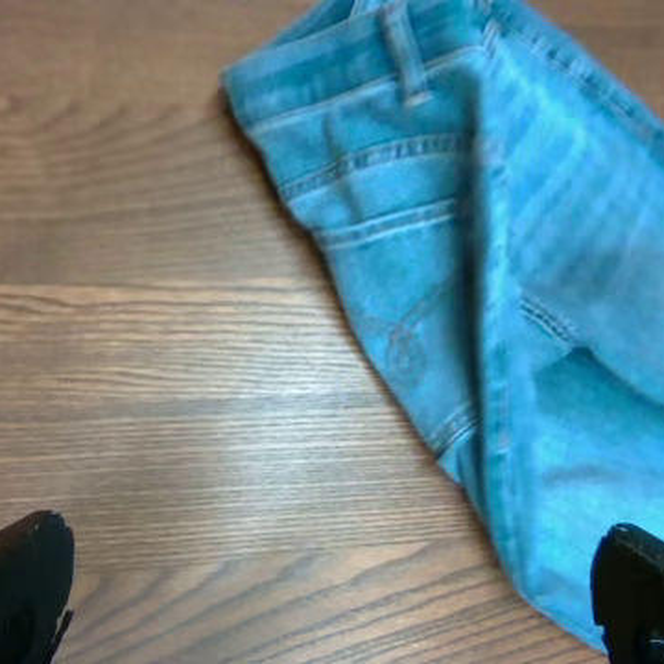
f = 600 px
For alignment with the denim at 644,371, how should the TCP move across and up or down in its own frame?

The alignment correction needed for the denim at 644,371 in the gripper's frame is 19.7 centimetres to the right and 11.8 centimetres down.

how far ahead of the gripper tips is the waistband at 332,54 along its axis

Looks like 32.2 centimetres.

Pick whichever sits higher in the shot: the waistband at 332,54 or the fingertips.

In the shot, the waistband at 332,54 appears higher than the fingertips.

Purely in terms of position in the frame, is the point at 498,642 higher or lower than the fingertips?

The point at 498,642 is lower in the frame.

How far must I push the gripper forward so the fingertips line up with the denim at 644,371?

Around 26.2 centimetres to go.

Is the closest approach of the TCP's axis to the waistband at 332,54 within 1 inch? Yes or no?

No.

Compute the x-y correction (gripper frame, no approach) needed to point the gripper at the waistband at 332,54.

Move 0.3 centimetres to the left and 6.5 centimetres up.

